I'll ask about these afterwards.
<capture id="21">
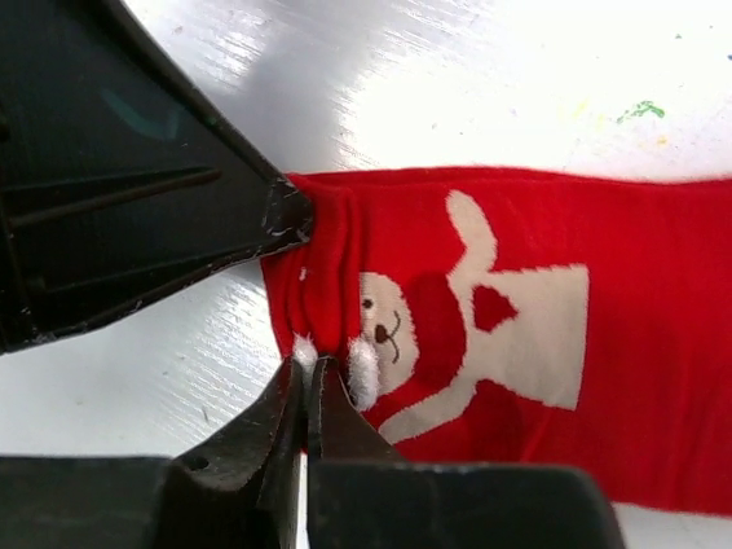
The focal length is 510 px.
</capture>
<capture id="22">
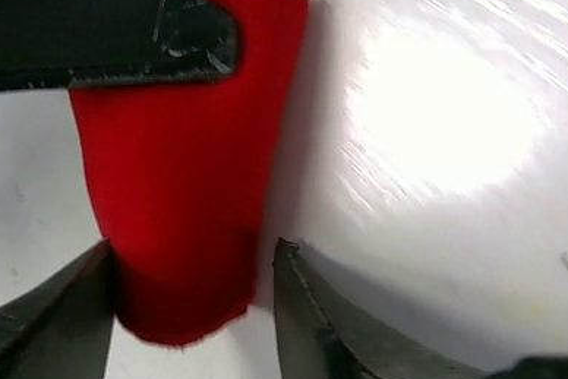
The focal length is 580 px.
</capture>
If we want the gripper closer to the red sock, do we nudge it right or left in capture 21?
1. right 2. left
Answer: 1. right
